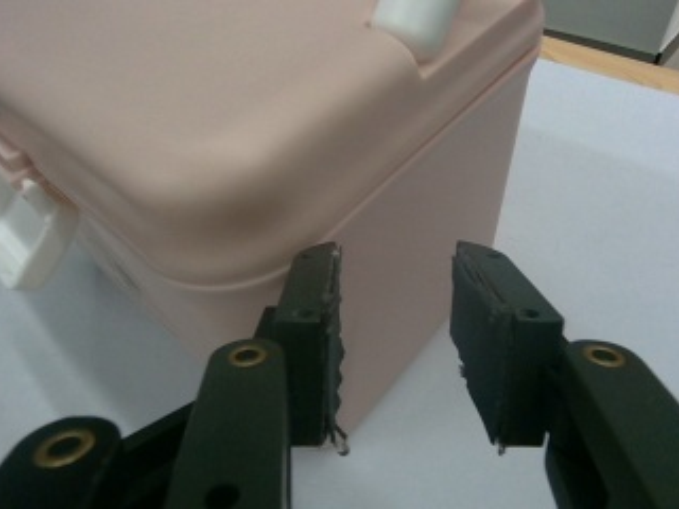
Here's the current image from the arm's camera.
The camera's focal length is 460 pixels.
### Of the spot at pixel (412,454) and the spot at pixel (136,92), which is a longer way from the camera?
The spot at pixel (412,454).

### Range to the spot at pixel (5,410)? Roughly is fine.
Approx. 9 inches.

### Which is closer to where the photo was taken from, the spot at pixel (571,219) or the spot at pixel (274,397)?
The spot at pixel (274,397).

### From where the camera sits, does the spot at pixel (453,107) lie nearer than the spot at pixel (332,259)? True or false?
False.

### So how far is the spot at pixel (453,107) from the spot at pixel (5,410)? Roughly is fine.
Approx. 10 inches.

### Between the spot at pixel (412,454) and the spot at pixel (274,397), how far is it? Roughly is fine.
Approx. 6 inches.

